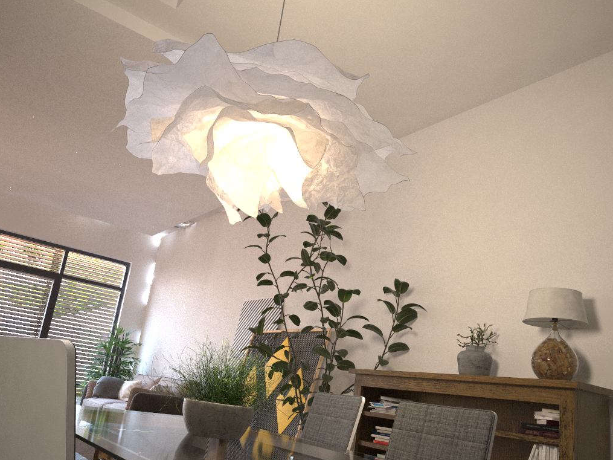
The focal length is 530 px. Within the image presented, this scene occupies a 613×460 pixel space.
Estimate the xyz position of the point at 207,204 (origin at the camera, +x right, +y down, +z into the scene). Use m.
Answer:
(-1.45, -0.38, 7.86)

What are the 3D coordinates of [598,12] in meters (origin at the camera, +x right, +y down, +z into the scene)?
(1.91, -1.42, 3.58)

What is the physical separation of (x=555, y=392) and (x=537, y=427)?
0.25m

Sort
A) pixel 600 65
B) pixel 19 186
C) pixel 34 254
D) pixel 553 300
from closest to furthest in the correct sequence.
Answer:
1. pixel 553 300
2. pixel 600 65
3. pixel 19 186
4. pixel 34 254

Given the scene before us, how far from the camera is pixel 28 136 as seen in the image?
21.0 ft

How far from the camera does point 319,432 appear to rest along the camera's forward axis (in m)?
2.46

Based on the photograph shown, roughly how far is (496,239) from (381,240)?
1314mm

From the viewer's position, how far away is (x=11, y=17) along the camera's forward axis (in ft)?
14.0

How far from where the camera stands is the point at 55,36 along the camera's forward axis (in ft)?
14.5

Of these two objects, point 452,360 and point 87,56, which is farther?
point 87,56

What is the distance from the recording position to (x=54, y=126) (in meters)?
6.05

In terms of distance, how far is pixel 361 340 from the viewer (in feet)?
16.7

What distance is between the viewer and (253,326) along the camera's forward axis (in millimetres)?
6662

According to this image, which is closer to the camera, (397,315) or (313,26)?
(313,26)

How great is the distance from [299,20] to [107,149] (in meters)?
3.39

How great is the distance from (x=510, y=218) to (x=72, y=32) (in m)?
3.75

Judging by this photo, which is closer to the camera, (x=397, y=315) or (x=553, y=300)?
(x=553, y=300)

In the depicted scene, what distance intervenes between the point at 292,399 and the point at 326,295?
1.23 meters

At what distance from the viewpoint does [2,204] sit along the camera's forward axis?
8.93m

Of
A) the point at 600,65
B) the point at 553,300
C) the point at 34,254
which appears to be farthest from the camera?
the point at 34,254

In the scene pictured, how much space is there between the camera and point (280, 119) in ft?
6.02

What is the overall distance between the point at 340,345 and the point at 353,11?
3046 millimetres

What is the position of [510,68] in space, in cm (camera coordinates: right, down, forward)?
(158, -125, 423)
